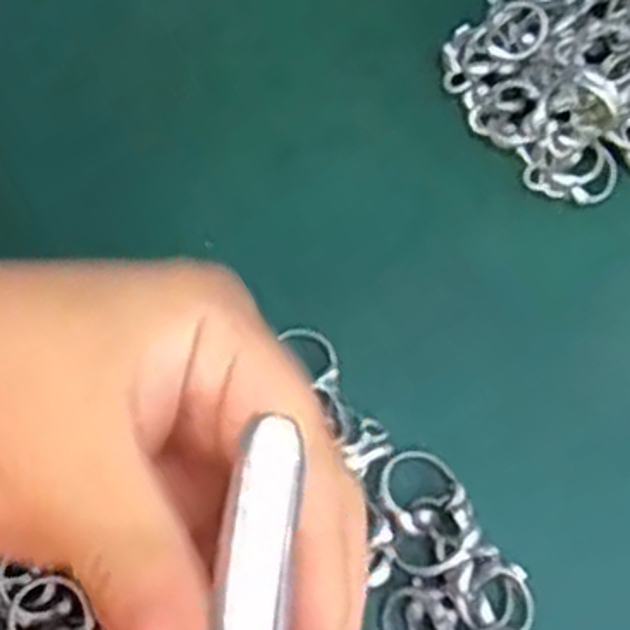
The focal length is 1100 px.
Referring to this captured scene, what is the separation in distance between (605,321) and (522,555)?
75 mm

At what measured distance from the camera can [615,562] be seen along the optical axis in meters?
0.329

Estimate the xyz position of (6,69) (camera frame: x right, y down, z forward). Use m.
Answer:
(-0.103, -0.082, 0.354)

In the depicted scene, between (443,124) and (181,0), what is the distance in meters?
0.096

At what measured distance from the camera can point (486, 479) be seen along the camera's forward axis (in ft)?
1.089

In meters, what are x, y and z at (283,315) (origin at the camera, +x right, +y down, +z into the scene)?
(-0.010, 0.000, 0.332)

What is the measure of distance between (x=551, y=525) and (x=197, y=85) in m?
0.173

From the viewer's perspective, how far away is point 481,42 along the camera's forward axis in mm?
353

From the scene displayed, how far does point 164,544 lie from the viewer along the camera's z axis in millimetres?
194

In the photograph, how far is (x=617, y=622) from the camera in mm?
324

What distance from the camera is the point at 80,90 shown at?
351 millimetres

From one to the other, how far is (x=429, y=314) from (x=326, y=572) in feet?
0.484

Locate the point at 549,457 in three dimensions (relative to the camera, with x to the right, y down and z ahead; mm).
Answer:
(68, 41, 334)

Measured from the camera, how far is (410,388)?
333 millimetres

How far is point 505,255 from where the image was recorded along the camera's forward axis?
342 millimetres

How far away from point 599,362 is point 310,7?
145 millimetres

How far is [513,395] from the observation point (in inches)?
13.22
